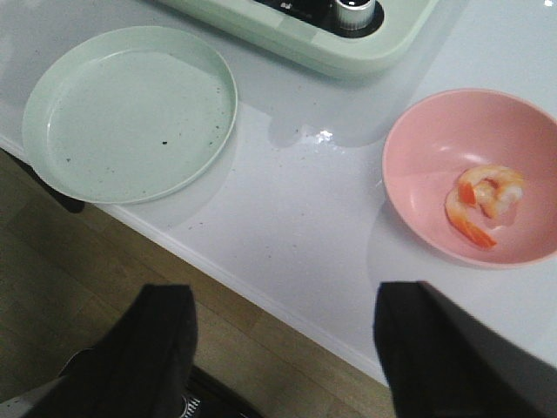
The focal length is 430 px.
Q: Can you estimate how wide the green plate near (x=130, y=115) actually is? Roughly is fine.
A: 18 centimetres.
